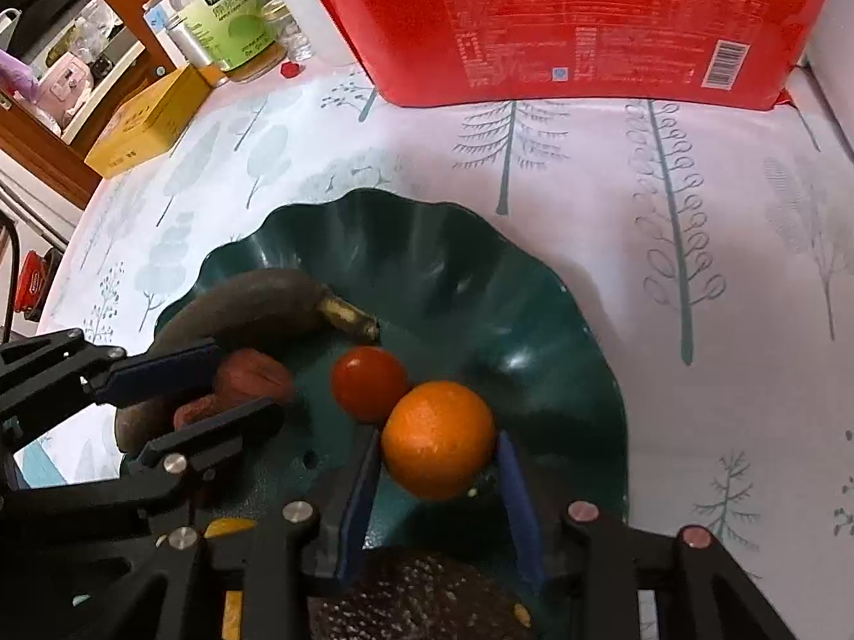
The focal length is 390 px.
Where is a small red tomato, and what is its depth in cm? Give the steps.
Location: (369, 381)
Endpoints: (344, 410), (390, 353)
Size in the image = √((390 - 344)² + (410 - 353)²) = 73 px
Actual size ≈ 2.7 cm
Depth = focal length · actual size / size in the image = 390 · 2.7 / 73 = 14.4 cm
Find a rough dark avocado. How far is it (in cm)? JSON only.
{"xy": [417, 631], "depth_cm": 7.9}
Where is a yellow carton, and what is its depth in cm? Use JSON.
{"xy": [144, 121], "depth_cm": 26.5}
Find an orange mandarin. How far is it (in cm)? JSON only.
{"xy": [436, 439], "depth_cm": 10.8}
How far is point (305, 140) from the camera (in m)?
0.236
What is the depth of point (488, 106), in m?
0.206
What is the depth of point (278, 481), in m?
0.156
